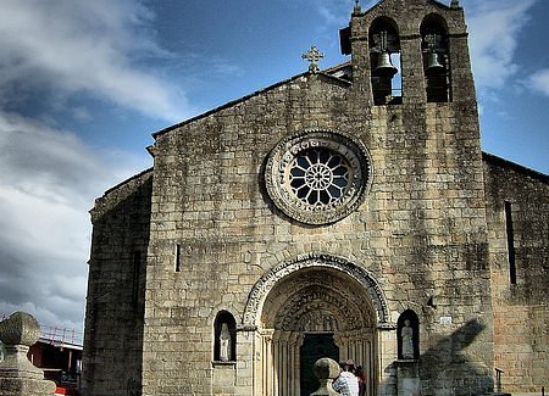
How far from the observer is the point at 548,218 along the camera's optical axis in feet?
62.4

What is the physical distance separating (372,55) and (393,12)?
1344mm

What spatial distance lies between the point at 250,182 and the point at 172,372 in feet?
17.9

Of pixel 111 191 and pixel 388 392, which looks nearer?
pixel 388 392

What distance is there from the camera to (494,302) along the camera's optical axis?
1875 cm

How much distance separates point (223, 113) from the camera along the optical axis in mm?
20128

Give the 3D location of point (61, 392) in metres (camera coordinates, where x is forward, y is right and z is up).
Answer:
(22.55, -6.81, -6.24)

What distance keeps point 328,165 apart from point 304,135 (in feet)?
3.44

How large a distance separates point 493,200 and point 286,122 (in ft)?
20.1

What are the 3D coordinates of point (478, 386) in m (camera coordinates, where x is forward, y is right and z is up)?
(16.89, 4.95, -4.58)

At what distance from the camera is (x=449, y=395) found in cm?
1695

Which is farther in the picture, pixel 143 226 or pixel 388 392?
pixel 143 226

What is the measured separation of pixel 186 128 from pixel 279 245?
443cm

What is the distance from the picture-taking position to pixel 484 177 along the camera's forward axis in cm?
1970

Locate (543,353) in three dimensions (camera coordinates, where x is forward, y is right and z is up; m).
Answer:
(18.29, 7.06, -4.10)

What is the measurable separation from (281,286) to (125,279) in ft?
16.0

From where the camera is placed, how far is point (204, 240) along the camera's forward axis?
19156mm

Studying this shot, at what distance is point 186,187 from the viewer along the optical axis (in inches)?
776

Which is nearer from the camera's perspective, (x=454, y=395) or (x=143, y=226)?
(x=454, y=395)

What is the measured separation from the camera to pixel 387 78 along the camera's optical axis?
67.7 feet

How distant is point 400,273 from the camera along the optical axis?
708 inches
